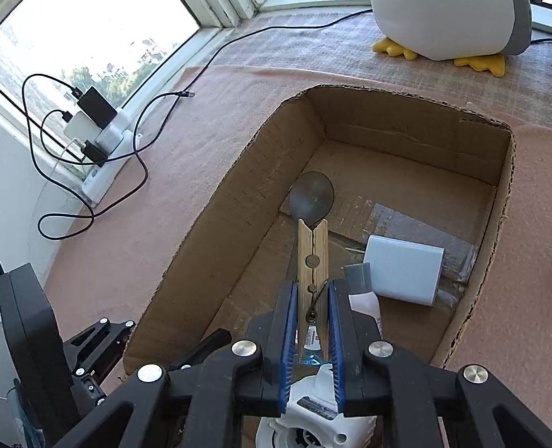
distance point (333, 87) to the wooden clothespin near (312, 257) (cm) = 14.4
the wooden clothespin near (312, 257) distance from viewpoint (cm) = 12.1
deeper of point (71, 316) and point (440, 131) = point (71, 316)
farther from camera (point (333, 87) vs point (527, 251)) = point (333, 87)
nearer item, point (419, 130) vs point (78, 171) = point (419, 130)
point (521, 203) depth (cm) = 16.7
3D dist point (71, 316) to point (419, 130) (cm) = 46.4
